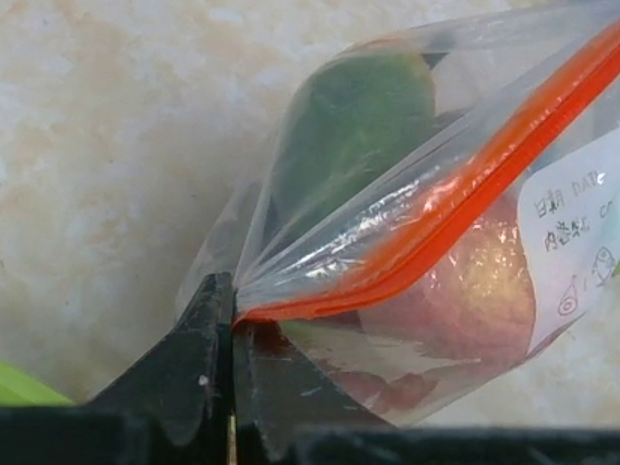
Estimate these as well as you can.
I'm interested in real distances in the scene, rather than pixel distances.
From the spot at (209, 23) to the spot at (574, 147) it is 31.6 centimetres.
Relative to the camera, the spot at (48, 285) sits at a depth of 34.2 centimetres.
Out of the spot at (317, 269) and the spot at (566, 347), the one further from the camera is the spot at (566, 347).
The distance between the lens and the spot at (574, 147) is 20.3 centimetres.
